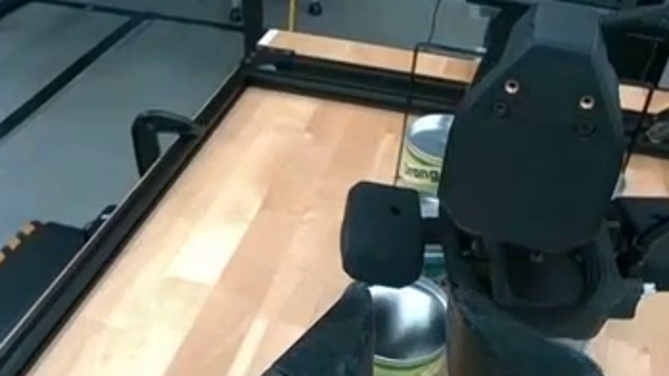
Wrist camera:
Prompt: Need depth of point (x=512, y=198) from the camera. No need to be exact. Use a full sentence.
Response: From the viewpoint of this photo, point (x=512, y=198) is 0.24 metres away.

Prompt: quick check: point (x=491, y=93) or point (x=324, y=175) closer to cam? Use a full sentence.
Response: Of the two, point (x=491, y=93) and point (x=324, y=175), the one nearest the camera is point (x=491, y=93).

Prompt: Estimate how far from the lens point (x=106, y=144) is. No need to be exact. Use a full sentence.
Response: The distance between the lens and point (x=106, y=144) is 2.26 metres.

